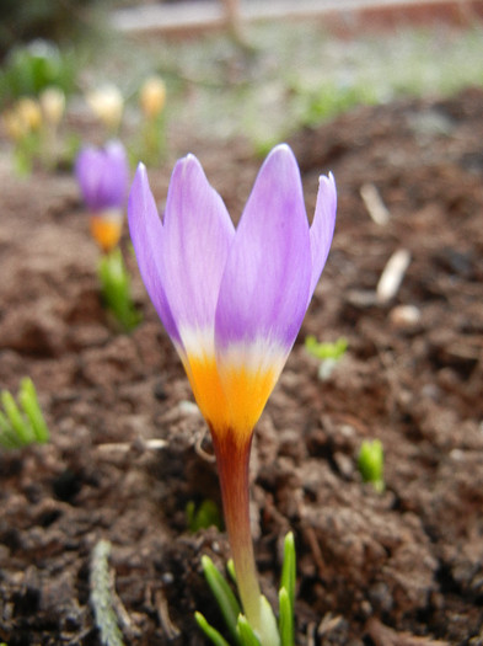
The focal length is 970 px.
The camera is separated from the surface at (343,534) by 21.1 cm.
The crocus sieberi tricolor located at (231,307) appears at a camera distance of 15.3 cm.
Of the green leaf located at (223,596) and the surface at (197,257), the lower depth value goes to the surface at (197,257).
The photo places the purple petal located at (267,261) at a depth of 15.1 cm.
